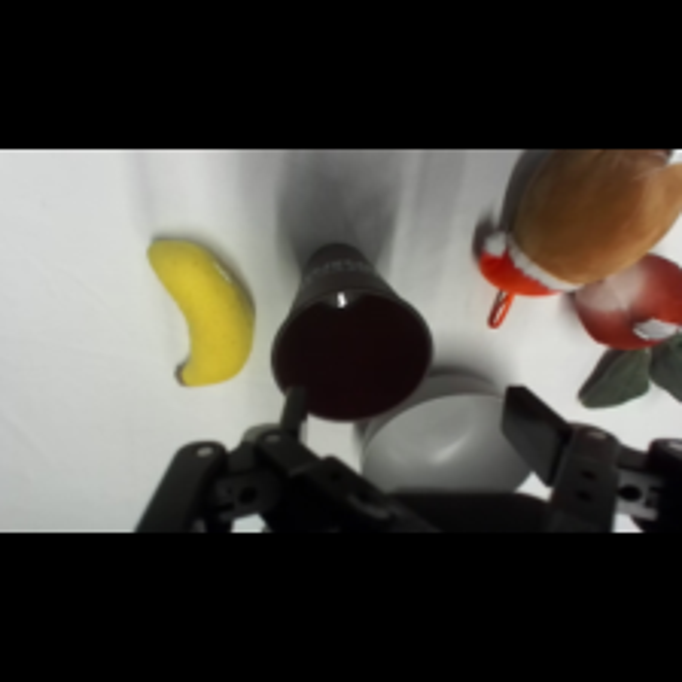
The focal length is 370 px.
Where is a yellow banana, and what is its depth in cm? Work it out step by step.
Location: (217, 315)
Endpoints: (191, 246), (224, 379)
Size in pixels = sqrt((224 - 191)^2 + (379 - 246)^2) = 137 px
Physical size: about 11.6 cm
Depth = focal length * physical size / size in pixels = 370 * 11.6 / 137 = 31.3 cm
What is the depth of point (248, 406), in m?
0.396
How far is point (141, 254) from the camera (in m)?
0.304
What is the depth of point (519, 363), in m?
0.385
